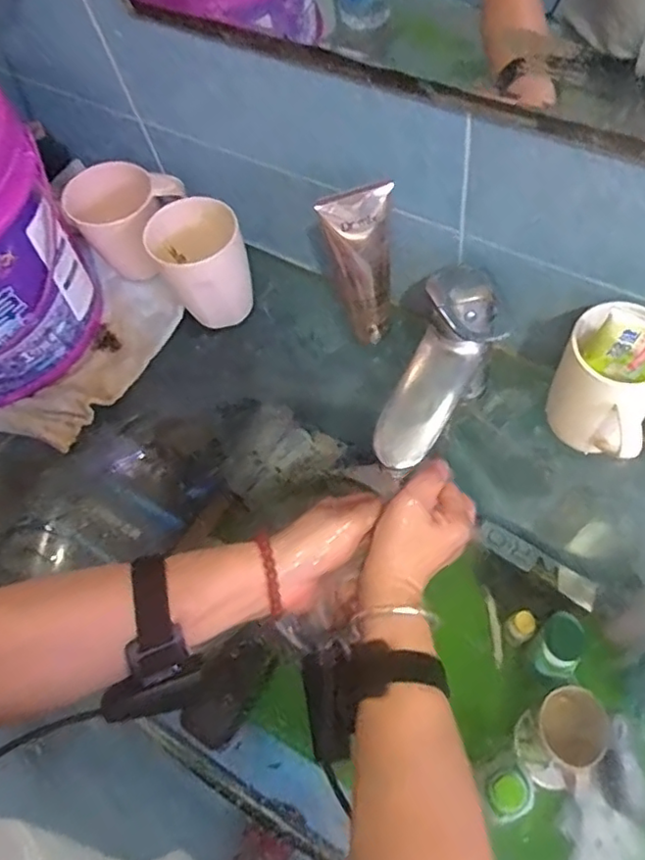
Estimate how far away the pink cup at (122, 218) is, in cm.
58.5
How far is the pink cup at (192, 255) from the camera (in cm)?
54.9
